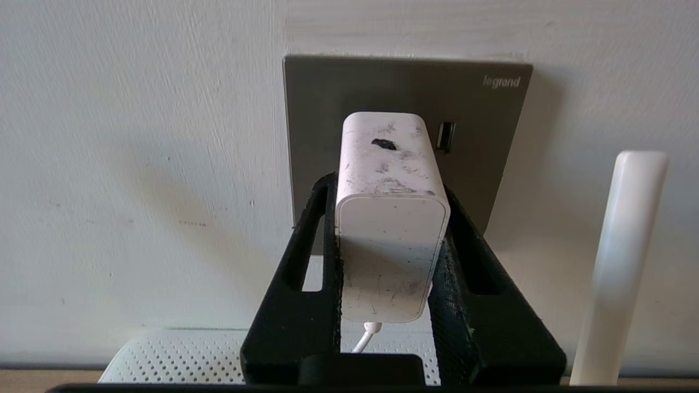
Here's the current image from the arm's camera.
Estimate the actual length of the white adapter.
0.071 metres.

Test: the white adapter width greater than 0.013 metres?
Yep.

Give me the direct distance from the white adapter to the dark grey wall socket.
0.058 metres.

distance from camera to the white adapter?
0.093 metres.

